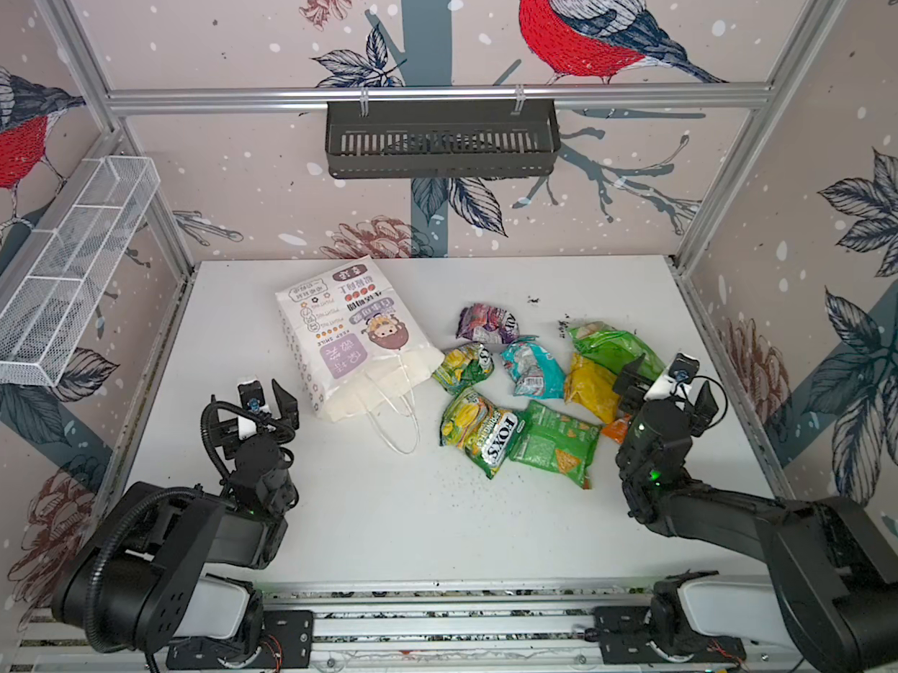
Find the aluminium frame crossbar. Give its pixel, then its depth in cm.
(514, 99), 91.6 cm
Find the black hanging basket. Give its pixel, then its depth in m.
(360, 142), 0.950 m
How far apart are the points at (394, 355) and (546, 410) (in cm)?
30.0
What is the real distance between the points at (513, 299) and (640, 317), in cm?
27.2
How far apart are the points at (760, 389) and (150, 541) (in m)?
1.056
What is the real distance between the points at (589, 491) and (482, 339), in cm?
33.9
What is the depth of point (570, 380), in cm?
96.3
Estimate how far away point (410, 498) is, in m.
0.874
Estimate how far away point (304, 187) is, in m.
1.118
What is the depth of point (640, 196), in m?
1.142
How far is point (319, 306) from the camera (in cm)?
100.2
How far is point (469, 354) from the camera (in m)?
0.983
